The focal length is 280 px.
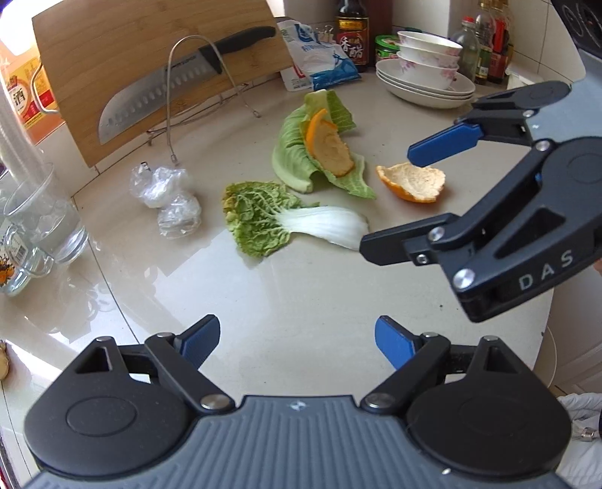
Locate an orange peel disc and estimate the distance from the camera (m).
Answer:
(331,149), 0.267 m

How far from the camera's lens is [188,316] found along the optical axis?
7.86 inches

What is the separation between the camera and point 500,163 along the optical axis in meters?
0.292

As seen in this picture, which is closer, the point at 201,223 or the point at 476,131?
the point at 476,131

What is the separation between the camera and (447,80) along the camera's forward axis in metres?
0.345

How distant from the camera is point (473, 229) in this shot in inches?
3.36

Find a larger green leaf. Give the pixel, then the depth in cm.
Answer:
(294, 158), 26.5 cm

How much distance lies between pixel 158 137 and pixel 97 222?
0.605 ft

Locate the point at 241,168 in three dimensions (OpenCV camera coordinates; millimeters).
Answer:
(-64, -96, 306)

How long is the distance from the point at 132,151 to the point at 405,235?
43.0 cm

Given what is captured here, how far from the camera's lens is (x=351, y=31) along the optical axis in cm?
42.3

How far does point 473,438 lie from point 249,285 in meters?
0.189

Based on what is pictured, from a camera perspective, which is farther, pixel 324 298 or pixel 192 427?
pixel 324 298

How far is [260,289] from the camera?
0.210 m

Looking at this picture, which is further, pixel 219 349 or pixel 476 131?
pixel 219 349

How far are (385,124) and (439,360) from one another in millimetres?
352

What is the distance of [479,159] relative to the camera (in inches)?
11.63

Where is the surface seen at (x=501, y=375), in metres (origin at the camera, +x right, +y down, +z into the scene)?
(0.057, 0.034, 0.058)

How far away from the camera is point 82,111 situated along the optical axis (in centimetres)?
22.5
